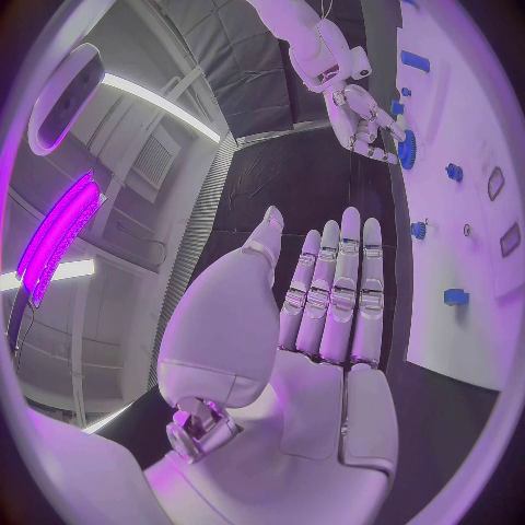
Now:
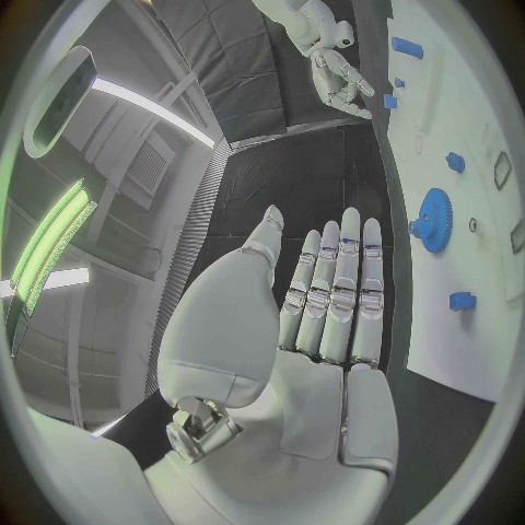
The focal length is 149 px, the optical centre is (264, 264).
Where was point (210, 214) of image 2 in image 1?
[216, 209]
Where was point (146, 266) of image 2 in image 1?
[150, 259]
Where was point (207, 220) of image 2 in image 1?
[212, 214]
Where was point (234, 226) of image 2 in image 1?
[240, 221]
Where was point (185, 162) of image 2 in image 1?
[190, 156]
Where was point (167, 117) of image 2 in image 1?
[174, 111]
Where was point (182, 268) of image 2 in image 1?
[187, 261]
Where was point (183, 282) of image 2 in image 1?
[188, 275]
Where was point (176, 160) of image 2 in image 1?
[182, 154]
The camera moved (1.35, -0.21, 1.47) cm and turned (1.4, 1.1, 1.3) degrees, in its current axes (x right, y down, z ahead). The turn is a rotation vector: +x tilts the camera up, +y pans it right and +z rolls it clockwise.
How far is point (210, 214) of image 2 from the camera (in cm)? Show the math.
Same point in image 1: (216, 209)
Lens distortion: too large to triangulate
Depth by eye ≈ 131.8 cm
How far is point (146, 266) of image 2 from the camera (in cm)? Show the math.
Same point in image 1: (150, 259)
Lens distortion: too large to triangulate
Depth by eye ≈ 162.4 cm
